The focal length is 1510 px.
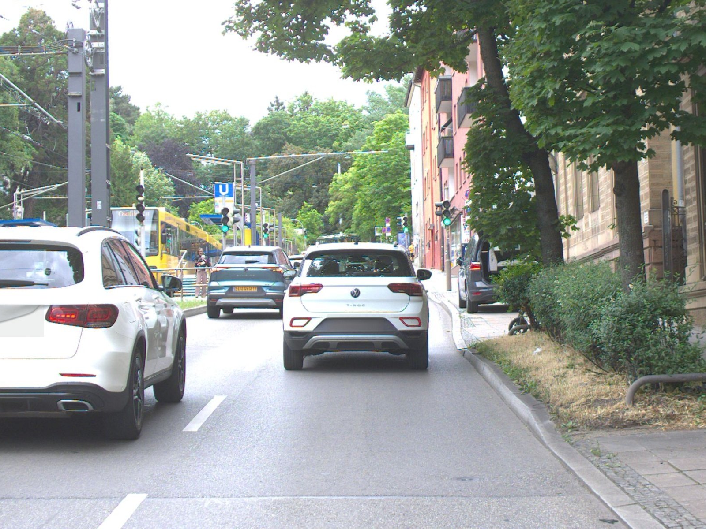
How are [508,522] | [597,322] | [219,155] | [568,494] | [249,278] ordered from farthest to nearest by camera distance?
[219,155], [249,278], [597,322], [568,494], [508,522]

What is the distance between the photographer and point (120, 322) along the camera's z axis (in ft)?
34.8

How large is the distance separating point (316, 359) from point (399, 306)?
1388 mm

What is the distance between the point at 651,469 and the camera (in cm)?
1004

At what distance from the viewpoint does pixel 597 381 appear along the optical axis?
14.0m

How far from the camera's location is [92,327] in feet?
34.0

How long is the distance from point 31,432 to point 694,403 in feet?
16.6

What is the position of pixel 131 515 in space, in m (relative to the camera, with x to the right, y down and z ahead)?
(-1.27, 1.43, 8.64)

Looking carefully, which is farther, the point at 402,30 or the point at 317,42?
the point at 402,30

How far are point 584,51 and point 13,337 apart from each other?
16.3 feet

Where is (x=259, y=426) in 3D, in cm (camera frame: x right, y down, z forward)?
(-78, 135, 1265)

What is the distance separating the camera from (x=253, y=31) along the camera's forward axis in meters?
19.6

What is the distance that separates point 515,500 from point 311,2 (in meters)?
9.69

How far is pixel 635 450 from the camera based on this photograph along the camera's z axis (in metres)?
10.8

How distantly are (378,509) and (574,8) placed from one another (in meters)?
4.81

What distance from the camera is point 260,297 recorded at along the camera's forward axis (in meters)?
31.2

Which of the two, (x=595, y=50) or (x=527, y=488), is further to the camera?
(x=595, y=50)

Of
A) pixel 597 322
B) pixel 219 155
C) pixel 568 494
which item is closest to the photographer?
pixel 568 494

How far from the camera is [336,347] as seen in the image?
1709cm

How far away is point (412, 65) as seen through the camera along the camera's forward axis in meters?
22.5

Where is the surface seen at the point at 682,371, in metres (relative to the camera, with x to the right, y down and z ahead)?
(2.58, 0.83, 11.82)

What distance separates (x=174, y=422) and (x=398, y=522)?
4.88 meters

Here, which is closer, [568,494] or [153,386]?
[568,494]
